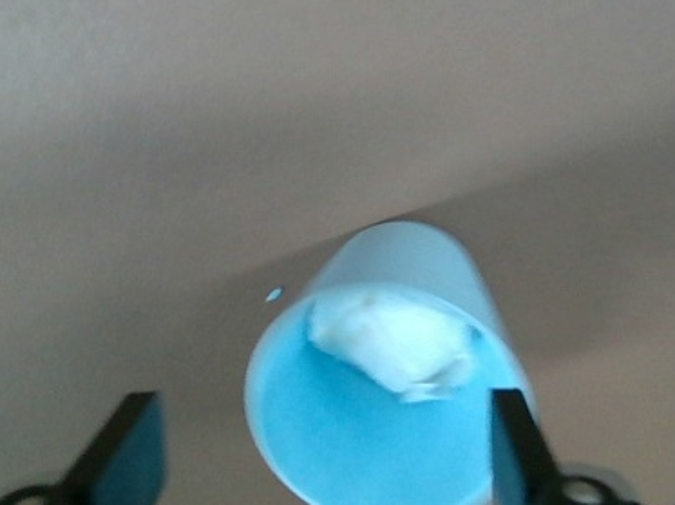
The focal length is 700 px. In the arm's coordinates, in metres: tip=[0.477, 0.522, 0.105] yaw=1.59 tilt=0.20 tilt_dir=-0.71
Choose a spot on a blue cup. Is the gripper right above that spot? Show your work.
Blue cup: pixel (388, 464)
Going straight down, the gripper lands at: (378, 239)
Gap right in the image ≈ 0.009 m
Gap up in the image ≈ -0.051 m
Image right, in the arm's axes = (cos(yaw), sin(yaw)) = (cos(1.59), sin(1.59)) = (-0.019, 1.000)
Image up, in the arm's axes = (-sin(yaw), cos(yaw)) = (-1.000, -0.019)
Move = gap right * image right + gap up * image up = 0.009 * (-0.019, 1.000) + (-0.051) * (-1.000, -0.019) = (0.051, 0.010) m
New position = tip + move = (0.477, 0.522) + (0.051, 0.010) = (0.528, 0.532) m
Length of the move = sqrt(0.051^2 + 0.010^2) = 0.052 m
Lined up (within 0.02 m)? 0.052 >= 0.02, so no
